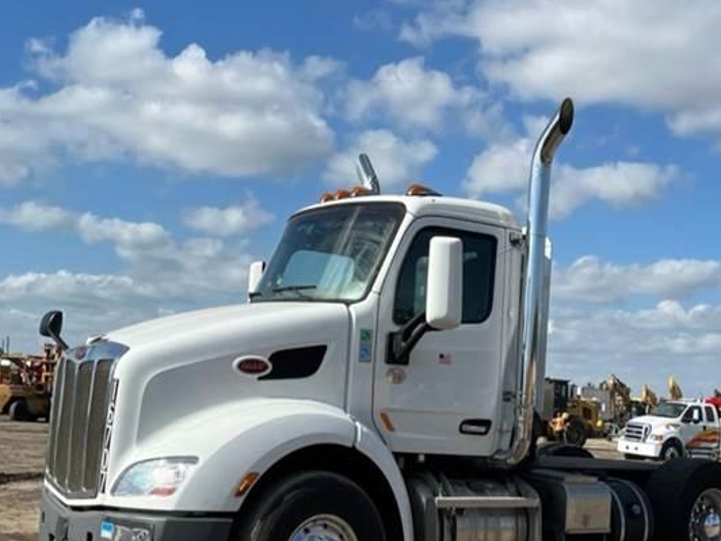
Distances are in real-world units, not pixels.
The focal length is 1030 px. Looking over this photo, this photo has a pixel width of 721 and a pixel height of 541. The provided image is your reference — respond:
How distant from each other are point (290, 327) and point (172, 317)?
3.47 feet

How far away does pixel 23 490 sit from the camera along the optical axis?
15.7 metres

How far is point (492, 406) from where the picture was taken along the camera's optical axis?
7684mm

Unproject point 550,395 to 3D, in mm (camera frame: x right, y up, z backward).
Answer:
(1549, -1013, -8243)

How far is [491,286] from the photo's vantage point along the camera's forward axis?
7.79 metres

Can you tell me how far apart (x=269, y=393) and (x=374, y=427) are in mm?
816

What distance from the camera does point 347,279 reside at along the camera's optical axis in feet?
24.1

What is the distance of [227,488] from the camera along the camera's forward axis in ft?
19.9

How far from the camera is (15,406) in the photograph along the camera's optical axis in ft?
132

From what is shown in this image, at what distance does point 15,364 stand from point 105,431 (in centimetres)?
3941

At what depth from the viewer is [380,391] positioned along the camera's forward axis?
7138mm

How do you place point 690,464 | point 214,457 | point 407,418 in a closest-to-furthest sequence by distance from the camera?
point 214,457, point 407,418, point 690,464

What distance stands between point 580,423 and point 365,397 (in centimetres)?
3641

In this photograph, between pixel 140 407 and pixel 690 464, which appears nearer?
pixel 140 407

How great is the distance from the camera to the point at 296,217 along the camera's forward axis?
8339mm

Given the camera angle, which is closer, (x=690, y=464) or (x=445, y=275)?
(x=445, y=275)

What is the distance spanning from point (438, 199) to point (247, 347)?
190 centimetres

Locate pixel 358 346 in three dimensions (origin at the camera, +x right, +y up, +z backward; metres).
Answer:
(-0.01, -0.52, -7.05)

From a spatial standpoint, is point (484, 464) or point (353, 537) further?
point (484, 464)

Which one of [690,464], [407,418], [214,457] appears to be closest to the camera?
[214,457]

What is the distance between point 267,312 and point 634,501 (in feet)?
12.0

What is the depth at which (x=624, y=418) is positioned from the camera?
57.1 m

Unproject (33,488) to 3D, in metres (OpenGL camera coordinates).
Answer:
(-4.99, -3.35, -15.93)
